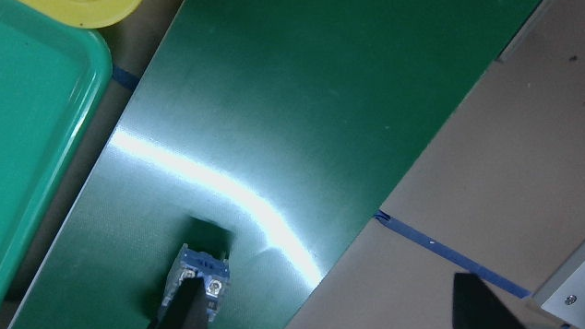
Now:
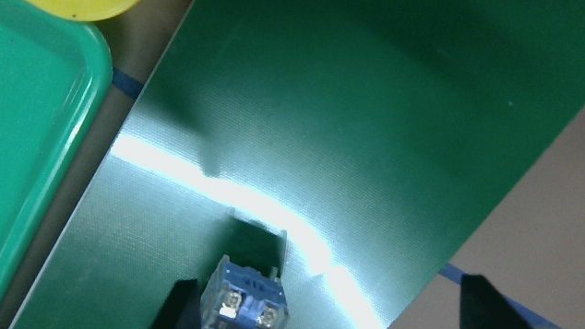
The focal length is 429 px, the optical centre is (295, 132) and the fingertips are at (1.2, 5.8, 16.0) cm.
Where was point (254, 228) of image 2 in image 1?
[208, 224]
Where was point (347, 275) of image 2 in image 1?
[288, 246]
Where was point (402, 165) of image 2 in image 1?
[331, 149]
